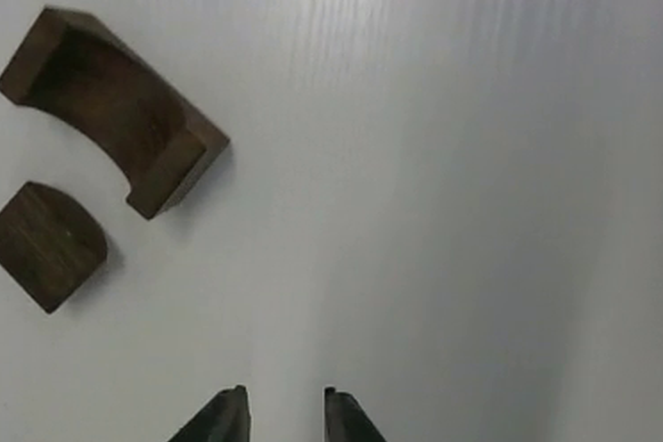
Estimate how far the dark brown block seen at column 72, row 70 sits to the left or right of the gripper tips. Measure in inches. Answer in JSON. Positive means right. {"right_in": -2.6}
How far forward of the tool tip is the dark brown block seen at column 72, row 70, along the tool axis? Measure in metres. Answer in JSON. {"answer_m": 0.109}
